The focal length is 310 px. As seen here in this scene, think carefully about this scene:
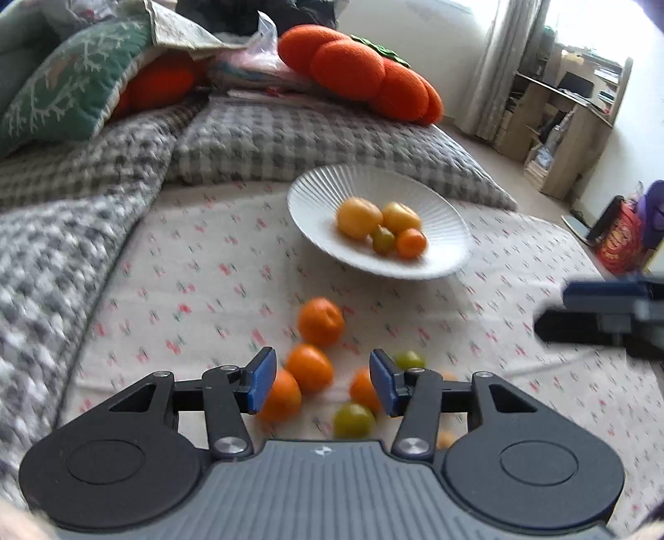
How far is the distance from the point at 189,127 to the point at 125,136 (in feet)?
0.357

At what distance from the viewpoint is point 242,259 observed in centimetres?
31.5

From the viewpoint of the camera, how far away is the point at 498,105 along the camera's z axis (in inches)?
69.91

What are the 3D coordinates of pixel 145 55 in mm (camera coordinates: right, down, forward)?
(-300, -391, 352)

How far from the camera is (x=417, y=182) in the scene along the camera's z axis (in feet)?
1.311

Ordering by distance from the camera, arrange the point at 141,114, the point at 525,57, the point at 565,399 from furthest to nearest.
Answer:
the point at 525,57 > the point at 141,114 > the point at 565,399

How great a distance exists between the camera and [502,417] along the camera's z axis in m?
0.064

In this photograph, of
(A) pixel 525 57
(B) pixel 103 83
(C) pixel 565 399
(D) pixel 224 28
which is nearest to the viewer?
(C) pixel 565 399

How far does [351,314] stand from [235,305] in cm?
10.8

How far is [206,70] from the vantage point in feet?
1.652

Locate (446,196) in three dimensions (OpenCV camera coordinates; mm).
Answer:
(204, -145, 466)

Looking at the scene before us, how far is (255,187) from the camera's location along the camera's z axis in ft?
1.328

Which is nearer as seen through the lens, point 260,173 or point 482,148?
point 260,173

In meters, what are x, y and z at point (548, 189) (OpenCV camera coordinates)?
(1.509, -0.636, 1.592)

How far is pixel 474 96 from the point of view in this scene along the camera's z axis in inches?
70.99

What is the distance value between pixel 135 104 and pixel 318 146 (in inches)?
14.28

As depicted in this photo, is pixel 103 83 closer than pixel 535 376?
No

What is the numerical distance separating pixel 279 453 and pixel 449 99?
2681 millimetres

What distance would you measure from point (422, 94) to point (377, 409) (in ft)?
1.740

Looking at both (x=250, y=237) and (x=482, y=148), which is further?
(x=482, y=148)

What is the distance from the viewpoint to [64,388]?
0.182 metres

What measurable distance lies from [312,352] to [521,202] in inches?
68.07

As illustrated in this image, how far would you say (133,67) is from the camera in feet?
1.114
